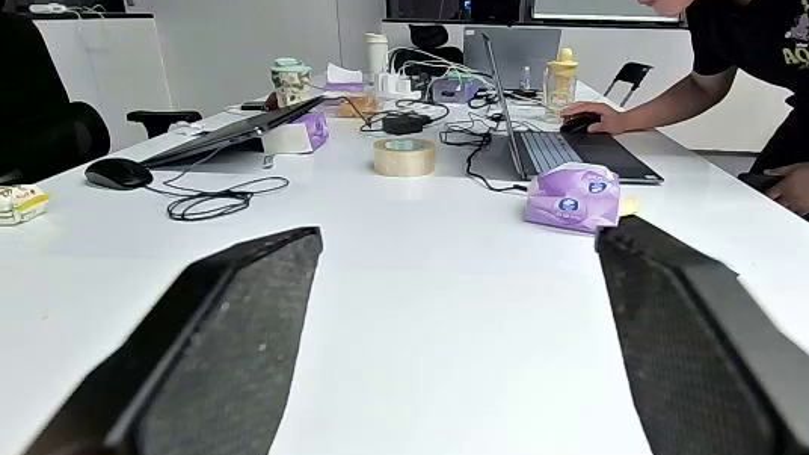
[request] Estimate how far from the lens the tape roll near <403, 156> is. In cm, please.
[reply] About 75.7 cm.
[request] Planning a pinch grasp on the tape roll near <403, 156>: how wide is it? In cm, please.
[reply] About 10.1 cm.
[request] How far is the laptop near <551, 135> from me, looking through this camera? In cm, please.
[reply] About 99.9 cm.
